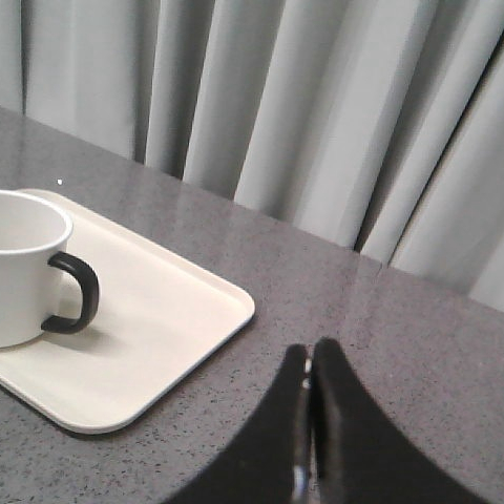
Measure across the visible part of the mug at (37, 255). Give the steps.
True size ≈ 10.9 cm
Endpoints: (37, 197), (37, 337)
Size in the image = 337 - 197 = 140 px
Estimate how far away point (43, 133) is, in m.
0.75
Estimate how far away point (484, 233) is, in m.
0.69
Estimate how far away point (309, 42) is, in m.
0.65
